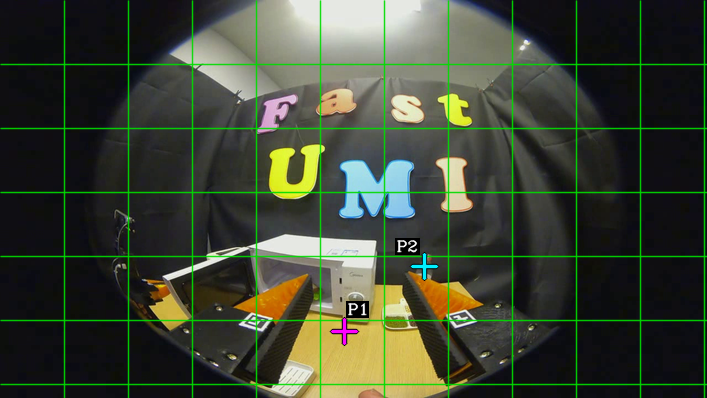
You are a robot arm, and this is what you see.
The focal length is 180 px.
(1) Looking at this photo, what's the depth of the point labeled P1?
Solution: Close to 0.380 m.
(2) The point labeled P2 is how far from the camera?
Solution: It's about 0.580 m away.
